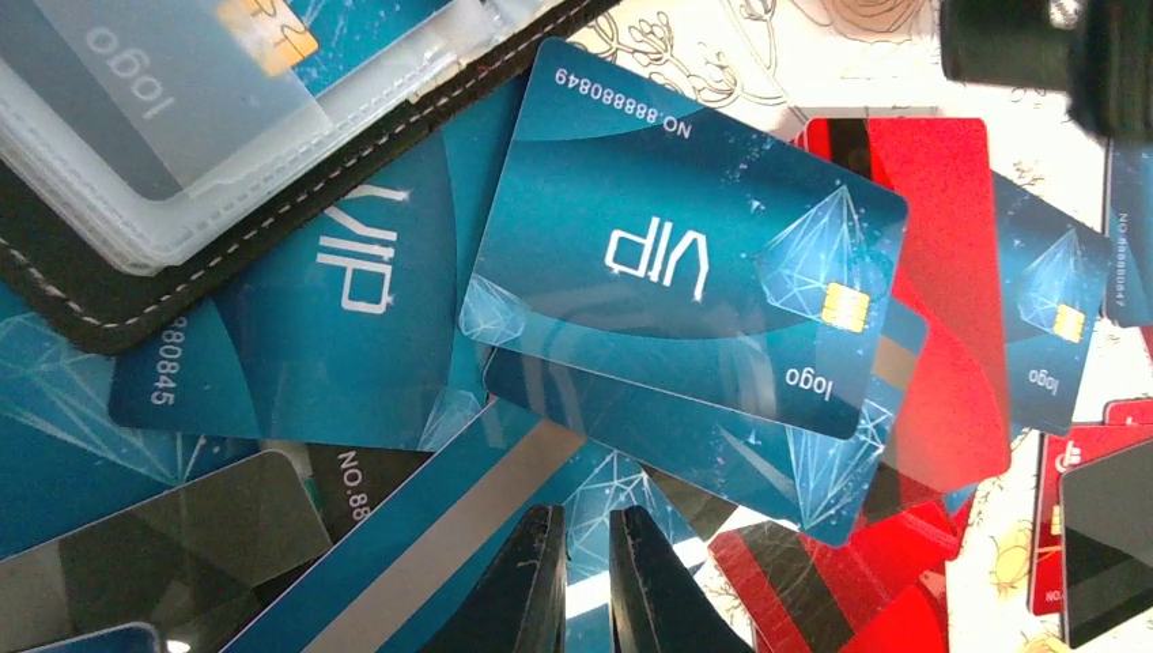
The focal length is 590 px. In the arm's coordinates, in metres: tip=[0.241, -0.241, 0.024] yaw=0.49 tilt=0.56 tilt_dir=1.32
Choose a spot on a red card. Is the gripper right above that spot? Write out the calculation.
Red card: pixel (926, 159)
Spot straight below the gripper: (565, 515)
Gap right in the picture ~ 0.085 m
Gap up in the picture ~ 0.069 m
Picture right, in the arm's axes = (cos(yaw), sin(yaw)) = (cos(0.49), sin(0.49)) = (0.882, 0.471)
Picture up, in the arm's axes = (-sin(yaw), cos(yaw)) = (-0.471, 0.882)
Move = gap right * picture right + gap up * picture up = 0.085 * (0.882, 0.471) + 0.069 * (-0.471, 0.882) = (0.042, 0.101) m
Target = tip + move = (0.241, -0.241) + (0.042, 0.101) = (0.283, -0.140) m
Length of the move = sqrt(0.042**2 + 0.101**2) = 0.109 m
Lined up (within 0.02 m)? 0.109 >= 0.02, so no
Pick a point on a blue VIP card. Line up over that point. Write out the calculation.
Blue VIP card: pixel (685, 261)
Spot straight below the gripper: (565, 515)
Gap right in the picture ~ 0.022 m
Gap up in the picture ~ 0.046 m
Picture right, in the arm's axes = (cos(yaw), sin(yaw)) = (cos(0.49), sin(0.49)) = (0.882, 0.471)
Picture up, in the arm's axes = (-sin(yaw), cos(yaw)) = (-0.471, 0.882)
Move = gap right * picture right + gap up * picture up = 0.022 * (0.882, 0.471) + 0.046 * (-0.471, 0.882) = (-0.002, 0.051) m
Target = tip + move = (0.241, -0.241) + (-0.002, 0.051) = (0.239, -0.190) m
Length of the move = sqrt((-0.002)**2 + 0.051**2) = 0.051 m
Already lined up (within 0.02 m)? 0.051 >= 0.02, so no
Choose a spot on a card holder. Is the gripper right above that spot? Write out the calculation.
Card holder: pixel (106, 302)
Spot straight below the gripper: (565, 515)
Gap right in the picture ~ -0.067 m
Gap up in the picture ~ 0.039 m
Picture right, in the arm's axes = (cos(yaw), sin(yaw)) = (cos(0.49), sin(0.49)) = (0.882, 0.471)
Picture up, in the arm's axes = (-sin(yaw), cos(yaw)) = (-0.471, 0.882)
Move = gap right * picture right + gap up * picture up = -0.067 * (0.882, 0.471) + 0.039 * (-0.471, 0.882) = (-0.077, 0.003) m
Target = tip + move = (0.241, -0.241) + (-0.077, 0.003) = (0.164, -0.238) m
Length of the move = sqrt((-0.077)**2 + 0.003**2) = 0.077 m
Lined up (within 0.02 m)? 0.077 >= 0.02, so no
